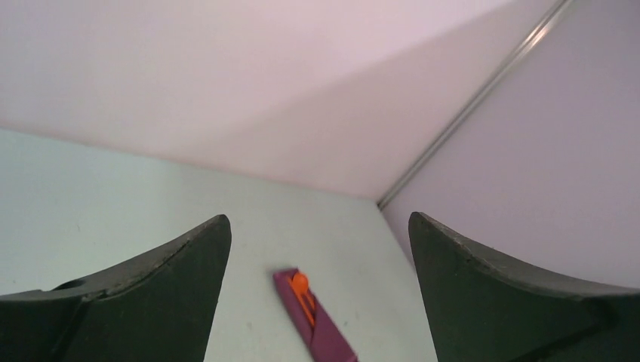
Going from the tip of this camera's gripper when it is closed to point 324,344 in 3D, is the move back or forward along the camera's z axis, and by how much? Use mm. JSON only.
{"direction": "forward", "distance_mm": 508}

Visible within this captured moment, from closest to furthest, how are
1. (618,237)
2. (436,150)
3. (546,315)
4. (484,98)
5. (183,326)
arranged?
(546,315), (183,326), (618,237), (484,98), (436,150)

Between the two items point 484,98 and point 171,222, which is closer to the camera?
point 171,222

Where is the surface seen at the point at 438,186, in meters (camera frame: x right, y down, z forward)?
(0.397, 0.015, 1.096)

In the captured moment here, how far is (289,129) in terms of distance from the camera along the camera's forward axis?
0.87m

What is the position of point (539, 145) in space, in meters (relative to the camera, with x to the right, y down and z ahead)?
(0.591, -0.101, 0.873)

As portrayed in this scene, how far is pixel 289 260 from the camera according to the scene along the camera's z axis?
31.46 inches

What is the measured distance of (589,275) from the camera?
740 millimetres

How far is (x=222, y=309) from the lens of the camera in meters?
0.61

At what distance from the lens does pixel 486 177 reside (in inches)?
38.24

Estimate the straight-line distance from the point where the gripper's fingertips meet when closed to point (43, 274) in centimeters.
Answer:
57.0

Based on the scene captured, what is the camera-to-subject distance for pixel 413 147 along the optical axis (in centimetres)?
110.3

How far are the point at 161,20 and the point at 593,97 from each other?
3.265 feet

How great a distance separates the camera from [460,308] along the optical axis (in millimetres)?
94

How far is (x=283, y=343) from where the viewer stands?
63.1 centimetres

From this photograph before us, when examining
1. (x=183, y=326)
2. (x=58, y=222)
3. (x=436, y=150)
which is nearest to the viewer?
(x=183, y=326)

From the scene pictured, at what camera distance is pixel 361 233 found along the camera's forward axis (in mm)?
1048

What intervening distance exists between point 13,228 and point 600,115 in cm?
122.8

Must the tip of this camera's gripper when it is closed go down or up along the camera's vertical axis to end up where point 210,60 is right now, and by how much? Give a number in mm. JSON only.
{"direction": "up", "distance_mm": 274}

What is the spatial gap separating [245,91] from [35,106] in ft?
1.34

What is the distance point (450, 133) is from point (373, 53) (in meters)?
0.45

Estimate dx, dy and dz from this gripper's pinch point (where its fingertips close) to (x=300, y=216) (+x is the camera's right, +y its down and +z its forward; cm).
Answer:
(-5.9, 8.3, 79.5)

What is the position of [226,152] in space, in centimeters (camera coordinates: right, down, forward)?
(-25.3, -7.8, 85.6)

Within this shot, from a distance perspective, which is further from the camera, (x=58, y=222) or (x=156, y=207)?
(x=156, y=207)

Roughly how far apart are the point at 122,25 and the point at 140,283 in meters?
0.68

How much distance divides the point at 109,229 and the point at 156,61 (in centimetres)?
34.1

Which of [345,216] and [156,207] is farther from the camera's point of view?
[345,216]
